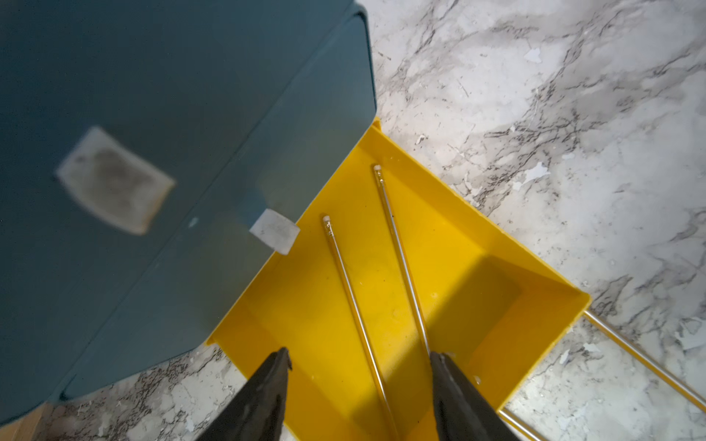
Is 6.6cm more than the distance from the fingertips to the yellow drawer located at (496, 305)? no
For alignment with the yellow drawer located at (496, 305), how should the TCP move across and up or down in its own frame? right 11.6cm / down 6.1cm
